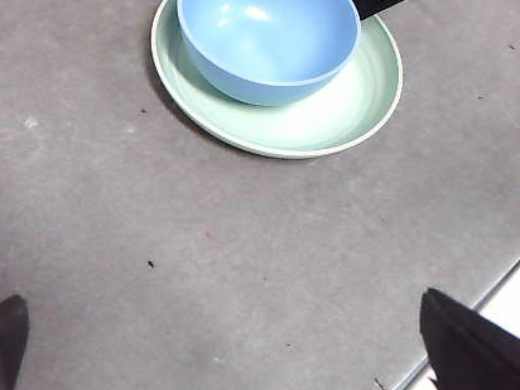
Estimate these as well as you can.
Need to know: does aligning with the green plate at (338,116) require a leftward move of the jaws? Nope.
Given the gripper's current pointing direction, how far ahead of the fingertips is the green plate? Looks like 33.5 cm.
Work out where to send the fingers, relative to themselves, to reach the bowl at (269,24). Travel 3.4 cm to the right, 1.9 cm up and 38.2 cm forward.
